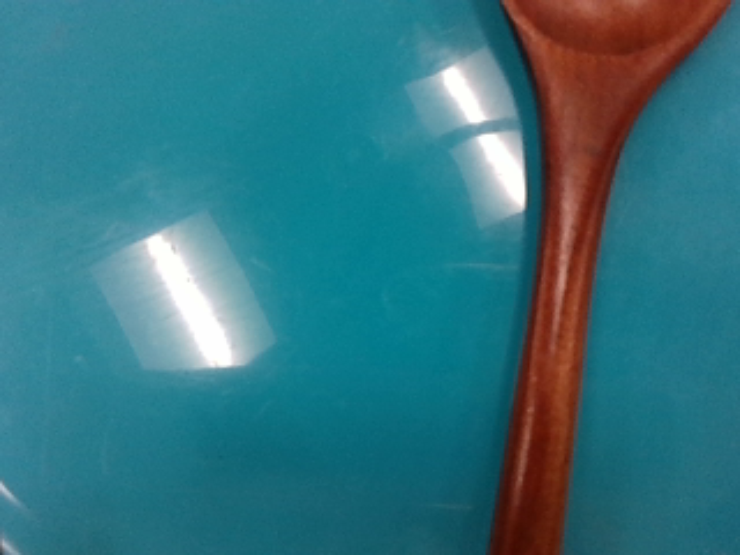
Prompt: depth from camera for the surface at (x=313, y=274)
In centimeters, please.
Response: 11.0

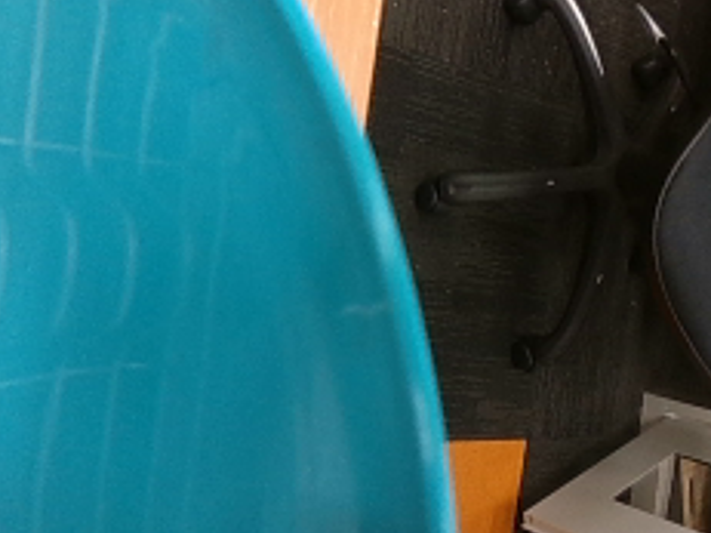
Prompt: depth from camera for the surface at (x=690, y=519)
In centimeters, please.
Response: 183.2

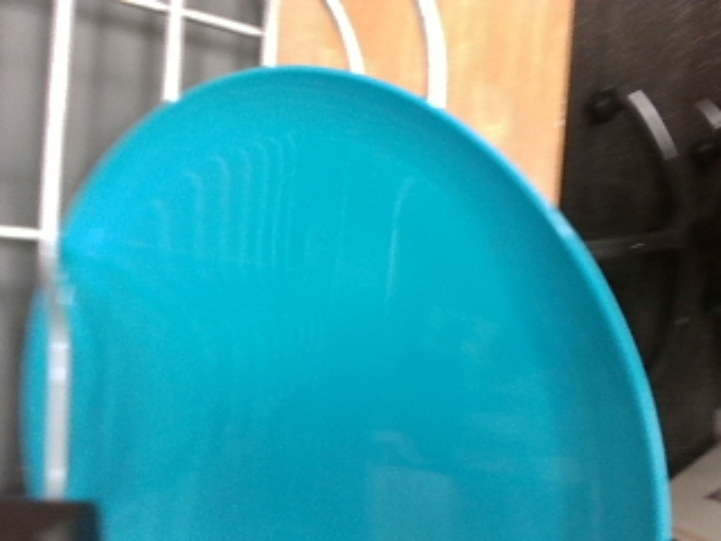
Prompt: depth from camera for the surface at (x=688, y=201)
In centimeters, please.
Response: 134.1

